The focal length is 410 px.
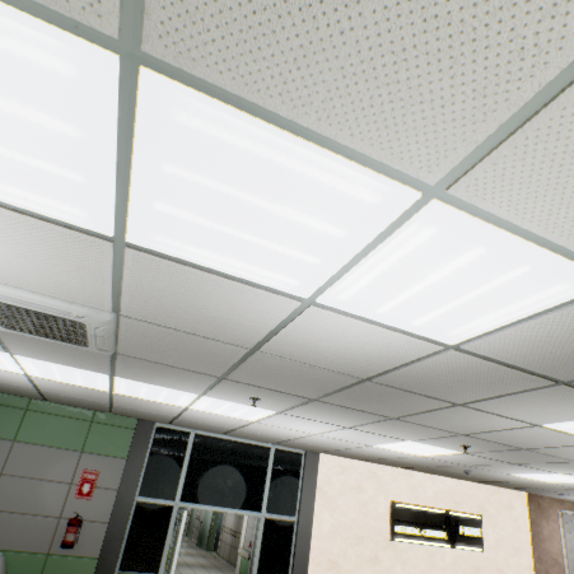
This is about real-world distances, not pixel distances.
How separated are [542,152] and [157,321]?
238cm

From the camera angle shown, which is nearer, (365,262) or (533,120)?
(533,120)

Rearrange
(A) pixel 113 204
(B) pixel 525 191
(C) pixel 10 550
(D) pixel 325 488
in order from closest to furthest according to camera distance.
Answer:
(B) pixel 525 191, (A) pixel 113 204, (C) pixel 10 550, (D) pixel 325 488

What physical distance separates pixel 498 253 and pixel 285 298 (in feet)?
3.51

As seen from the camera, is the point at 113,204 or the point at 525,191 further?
the point at 113,204

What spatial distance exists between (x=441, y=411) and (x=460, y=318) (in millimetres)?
2135

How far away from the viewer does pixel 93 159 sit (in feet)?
4.95

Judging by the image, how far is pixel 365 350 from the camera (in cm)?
276

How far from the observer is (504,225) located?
152 centimetres

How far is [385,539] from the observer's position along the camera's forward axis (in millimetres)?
7854

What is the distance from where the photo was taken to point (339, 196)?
1491 millimetres

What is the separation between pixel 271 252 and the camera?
187 centimetres

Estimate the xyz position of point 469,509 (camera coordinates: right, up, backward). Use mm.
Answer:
(4167, -5112, -8853)

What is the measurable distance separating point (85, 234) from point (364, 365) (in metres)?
2.06

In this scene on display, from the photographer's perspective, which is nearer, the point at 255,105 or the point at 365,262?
the point at 255,105

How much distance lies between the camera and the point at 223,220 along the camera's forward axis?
5.63ft

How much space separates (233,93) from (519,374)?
2.64 metres

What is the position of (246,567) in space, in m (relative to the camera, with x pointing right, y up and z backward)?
(-0.96, -6.60, -9.09)

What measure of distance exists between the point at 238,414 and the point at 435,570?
242 inches

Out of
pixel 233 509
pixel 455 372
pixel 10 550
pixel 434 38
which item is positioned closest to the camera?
pixel 434 38

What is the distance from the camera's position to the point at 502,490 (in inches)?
370

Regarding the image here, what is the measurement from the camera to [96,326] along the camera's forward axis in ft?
9.56

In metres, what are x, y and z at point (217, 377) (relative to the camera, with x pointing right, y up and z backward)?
(-0.68, -0.89, -3.93)
